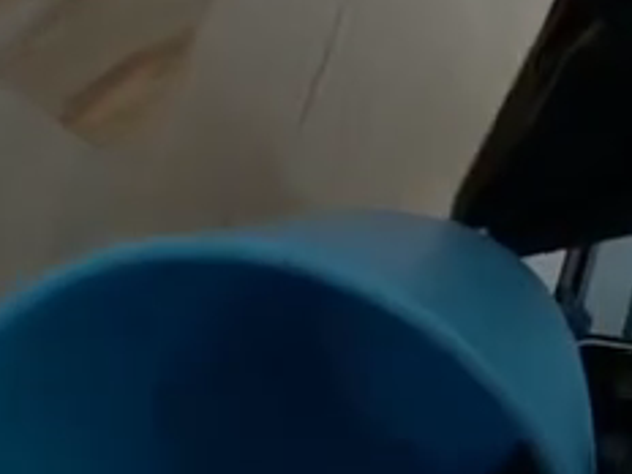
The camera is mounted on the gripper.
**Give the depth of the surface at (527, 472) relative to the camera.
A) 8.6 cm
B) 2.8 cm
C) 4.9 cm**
A)

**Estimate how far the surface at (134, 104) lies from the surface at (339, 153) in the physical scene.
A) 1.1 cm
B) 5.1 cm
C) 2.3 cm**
B)

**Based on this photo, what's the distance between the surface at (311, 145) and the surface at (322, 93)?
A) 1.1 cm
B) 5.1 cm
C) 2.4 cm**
A)

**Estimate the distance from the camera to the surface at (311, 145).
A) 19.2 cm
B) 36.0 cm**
A)

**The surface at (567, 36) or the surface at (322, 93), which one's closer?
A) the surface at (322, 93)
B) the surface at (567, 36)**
B)

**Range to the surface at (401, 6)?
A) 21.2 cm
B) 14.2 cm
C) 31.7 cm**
A)

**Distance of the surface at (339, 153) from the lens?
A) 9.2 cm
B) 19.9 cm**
B)

